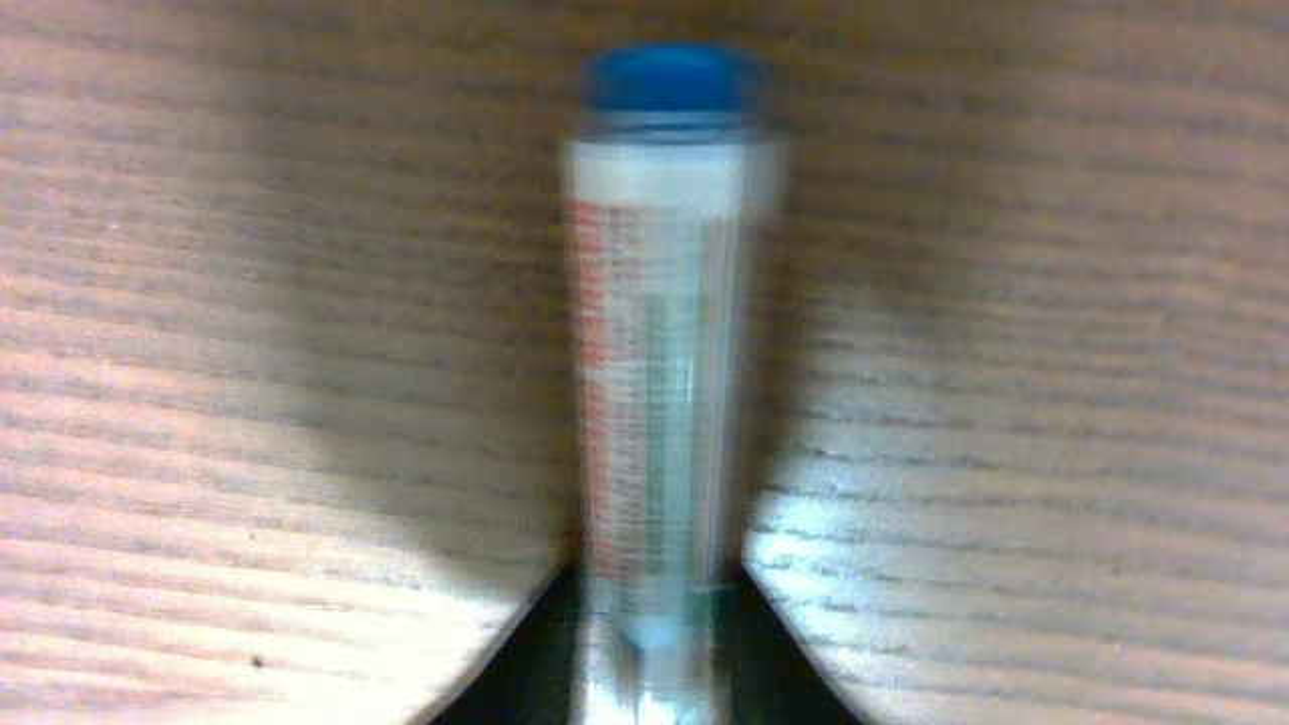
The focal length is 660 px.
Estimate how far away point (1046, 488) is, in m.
0.088
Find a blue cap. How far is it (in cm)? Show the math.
Location: (651, 77)
Opposite edges: (589, 77), (762, 77)
Apparent size = 762 - 589 = 173 px
Physical size ≈ 1.8 cm
Depth = focal length · physical size / apparent size = 660 · 1.8 / 173 = 6.9 cm
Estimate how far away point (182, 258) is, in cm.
7.5
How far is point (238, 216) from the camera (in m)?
0.073
